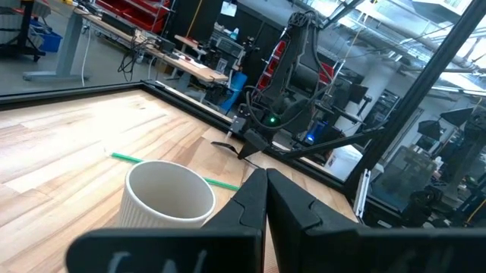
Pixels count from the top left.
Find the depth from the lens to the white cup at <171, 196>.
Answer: 26.0 cm
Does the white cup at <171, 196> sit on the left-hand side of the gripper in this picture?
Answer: yes
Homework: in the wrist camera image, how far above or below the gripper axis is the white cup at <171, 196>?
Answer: down: 9.1 cm
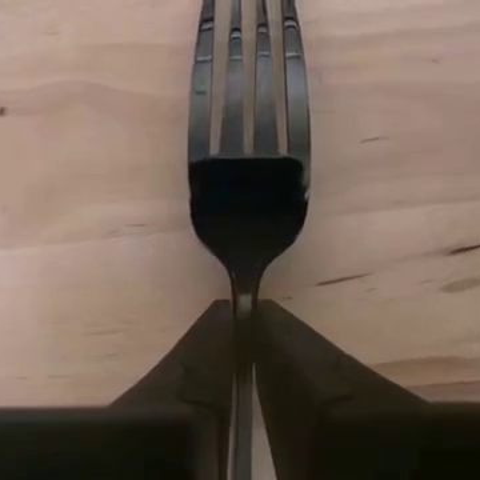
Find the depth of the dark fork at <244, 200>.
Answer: 9.3 cm
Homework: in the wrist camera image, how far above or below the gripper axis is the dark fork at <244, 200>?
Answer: up: 3.1 cm
